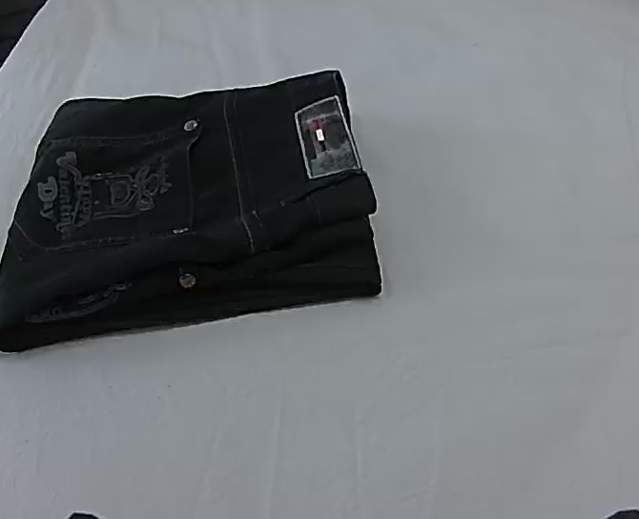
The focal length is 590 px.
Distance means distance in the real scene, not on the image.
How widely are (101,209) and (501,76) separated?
0.413 m

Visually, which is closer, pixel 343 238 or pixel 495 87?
pixel 343 238

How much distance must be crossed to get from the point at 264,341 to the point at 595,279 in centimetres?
22.6

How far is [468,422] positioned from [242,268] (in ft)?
0.533

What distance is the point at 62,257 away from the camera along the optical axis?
0.360m

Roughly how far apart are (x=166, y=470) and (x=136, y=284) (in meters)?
0.117

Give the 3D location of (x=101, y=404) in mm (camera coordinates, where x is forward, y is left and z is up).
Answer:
(307, 123, -79)

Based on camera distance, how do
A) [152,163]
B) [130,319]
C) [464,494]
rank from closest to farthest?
[464,494], [130,319], [152,163]

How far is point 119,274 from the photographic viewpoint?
341mm

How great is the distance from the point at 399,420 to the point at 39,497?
7.78 inches

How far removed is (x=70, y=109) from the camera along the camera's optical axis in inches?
19.14

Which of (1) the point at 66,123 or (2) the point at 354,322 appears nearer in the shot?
(2) the point at 354,322

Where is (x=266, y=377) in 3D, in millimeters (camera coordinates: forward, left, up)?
(320, 30, -65)

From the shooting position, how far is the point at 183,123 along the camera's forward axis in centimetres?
46.8

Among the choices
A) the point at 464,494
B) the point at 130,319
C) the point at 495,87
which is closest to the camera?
the point at 464,494

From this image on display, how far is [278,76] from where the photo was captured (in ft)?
1.867

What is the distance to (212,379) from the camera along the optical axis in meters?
0.319

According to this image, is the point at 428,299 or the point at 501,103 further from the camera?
the point at 501,103

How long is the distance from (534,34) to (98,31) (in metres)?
0.557

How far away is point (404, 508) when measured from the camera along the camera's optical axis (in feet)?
0.865

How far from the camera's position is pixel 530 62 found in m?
0.602

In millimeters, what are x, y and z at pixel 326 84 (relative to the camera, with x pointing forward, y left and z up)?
(476, -5, 147)

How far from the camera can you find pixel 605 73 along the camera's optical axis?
0.588 metres
